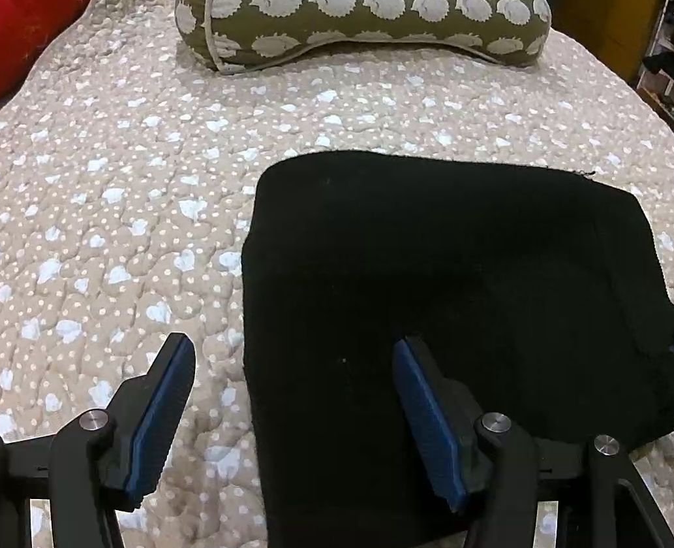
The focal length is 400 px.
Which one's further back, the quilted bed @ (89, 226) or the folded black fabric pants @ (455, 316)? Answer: The quilted bed sits farther back.
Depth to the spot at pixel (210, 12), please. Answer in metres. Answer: The spot at pixel (210, 12) sits about 0.280 m away.
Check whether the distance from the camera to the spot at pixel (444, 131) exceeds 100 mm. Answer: Yes.
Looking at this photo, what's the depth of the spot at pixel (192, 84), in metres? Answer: Around 0.317 m.
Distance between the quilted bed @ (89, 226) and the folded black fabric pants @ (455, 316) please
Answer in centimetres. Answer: ~20.3 cm
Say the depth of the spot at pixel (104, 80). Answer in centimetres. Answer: It's roughly 32.6 cm from the lens.
